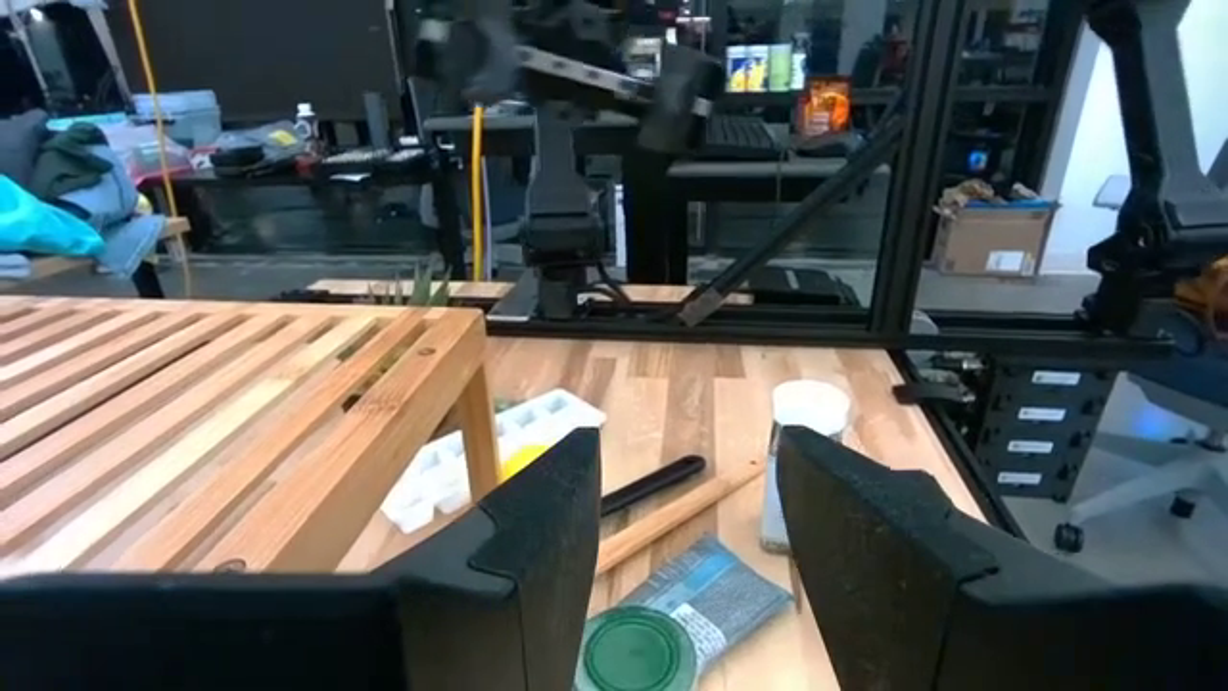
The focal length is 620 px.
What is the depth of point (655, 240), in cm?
112.2
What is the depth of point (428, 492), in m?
0.450
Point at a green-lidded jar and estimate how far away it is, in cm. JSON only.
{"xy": [637, 651], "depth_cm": 22.3}
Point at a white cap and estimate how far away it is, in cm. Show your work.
Pixel: (812, 404)
Opposite edges: (774, 396), (849, 415)
Size in pixels = √((849 − 774)² + (415 − 396)²) = 77 px
Physical size ≈ 4.5 cm
Depth = focal length × physical size ÷ size in pixels = 620 × 4.5 ÷ 77 = 36.2 cm
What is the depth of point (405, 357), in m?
0.300
